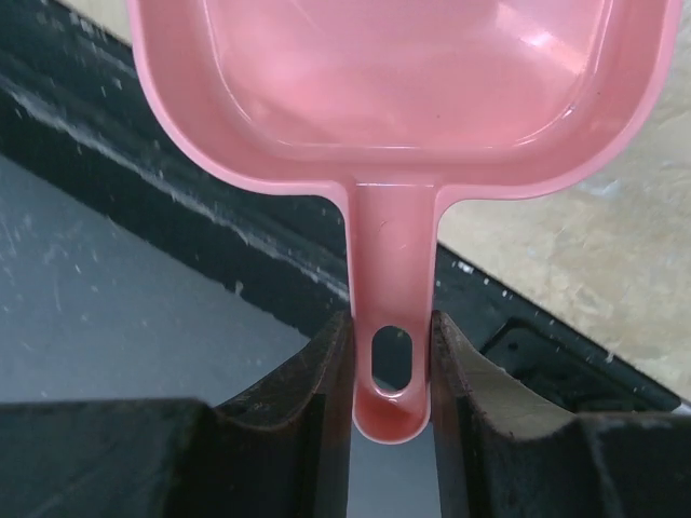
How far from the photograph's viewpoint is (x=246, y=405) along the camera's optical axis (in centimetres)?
7.8

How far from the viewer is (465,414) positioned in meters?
0.073

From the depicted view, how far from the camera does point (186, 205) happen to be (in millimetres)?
305

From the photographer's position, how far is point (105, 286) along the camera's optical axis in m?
0.360

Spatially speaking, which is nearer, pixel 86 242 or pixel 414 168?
pixel 414 168

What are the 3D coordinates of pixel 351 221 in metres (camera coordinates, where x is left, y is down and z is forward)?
(-0.002, -0.010, 0.133)

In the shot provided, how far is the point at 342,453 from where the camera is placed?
0.104 metres

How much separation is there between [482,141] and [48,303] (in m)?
0.368

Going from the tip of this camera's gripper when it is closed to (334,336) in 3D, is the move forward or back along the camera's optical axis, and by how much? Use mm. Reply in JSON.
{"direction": "back", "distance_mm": 27}

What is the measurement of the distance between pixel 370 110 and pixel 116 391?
1.226 ft

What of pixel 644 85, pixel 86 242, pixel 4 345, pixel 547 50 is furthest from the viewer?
pixel 4 345

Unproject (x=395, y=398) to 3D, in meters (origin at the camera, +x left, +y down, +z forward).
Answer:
(-0.016, 0.044, 0.147)

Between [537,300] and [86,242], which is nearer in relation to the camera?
[537,300]

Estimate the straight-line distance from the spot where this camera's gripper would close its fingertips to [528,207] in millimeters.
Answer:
149

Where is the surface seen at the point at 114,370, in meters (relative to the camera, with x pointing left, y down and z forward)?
(0.188, 0.092, 0.406)

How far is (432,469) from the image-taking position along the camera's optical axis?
1.231 ft

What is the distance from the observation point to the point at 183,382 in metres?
0.392

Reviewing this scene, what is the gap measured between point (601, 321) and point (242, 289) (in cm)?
23.5

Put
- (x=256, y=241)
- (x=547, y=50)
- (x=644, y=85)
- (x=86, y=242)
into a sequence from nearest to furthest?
(x=644, y=85), (x=547, y=50), (x=256, y=241), (x=86, y=242)

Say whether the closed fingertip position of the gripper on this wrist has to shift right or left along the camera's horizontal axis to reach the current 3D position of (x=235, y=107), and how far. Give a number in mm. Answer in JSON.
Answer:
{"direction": "left", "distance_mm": 49}

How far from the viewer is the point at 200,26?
0.476 feet

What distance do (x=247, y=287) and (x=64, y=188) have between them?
0.133m

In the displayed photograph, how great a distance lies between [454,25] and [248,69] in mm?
65

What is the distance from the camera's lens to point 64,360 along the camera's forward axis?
0.417 m

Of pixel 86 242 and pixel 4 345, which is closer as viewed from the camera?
pixel 86 242

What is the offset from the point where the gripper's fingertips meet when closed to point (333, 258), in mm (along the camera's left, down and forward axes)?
(22, -29, 152)

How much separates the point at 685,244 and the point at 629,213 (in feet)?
0.121
